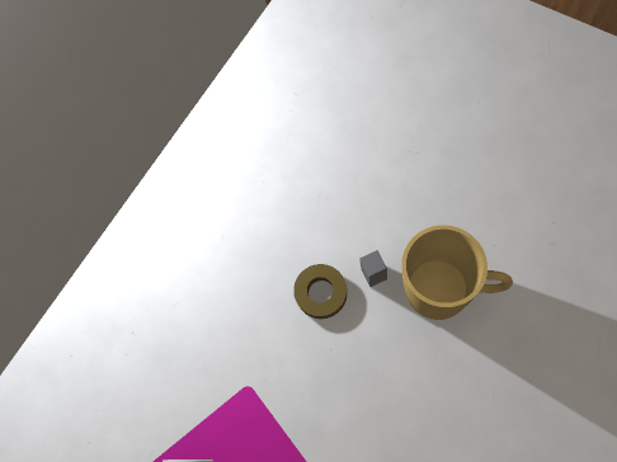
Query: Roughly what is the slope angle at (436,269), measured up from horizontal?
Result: approx. 0 degrees
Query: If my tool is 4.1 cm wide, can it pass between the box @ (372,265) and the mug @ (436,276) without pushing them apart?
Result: no
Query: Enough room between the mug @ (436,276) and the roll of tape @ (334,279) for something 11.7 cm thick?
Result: no
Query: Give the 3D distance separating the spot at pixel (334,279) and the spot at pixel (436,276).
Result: approx. 12.6 cm
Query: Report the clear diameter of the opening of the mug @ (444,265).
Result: approx. 8.2 cm
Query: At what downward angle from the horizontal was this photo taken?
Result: approx. 71 degrees
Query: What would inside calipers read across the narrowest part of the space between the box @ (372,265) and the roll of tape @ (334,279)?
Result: approx. 2.5 cm
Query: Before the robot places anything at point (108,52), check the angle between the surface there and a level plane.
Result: approx. 90 degrees
